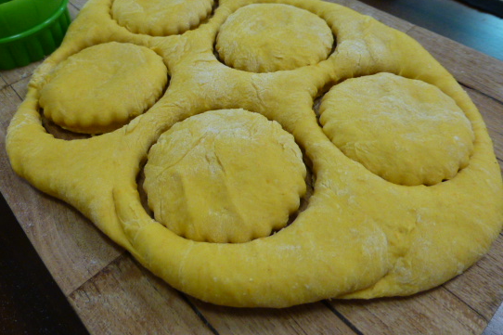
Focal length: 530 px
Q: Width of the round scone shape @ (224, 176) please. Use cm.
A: approx. 7.1 cm
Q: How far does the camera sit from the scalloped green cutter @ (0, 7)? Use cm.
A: approx. 29.2 cm
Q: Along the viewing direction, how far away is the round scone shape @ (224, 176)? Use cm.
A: approx. 23.2 cm
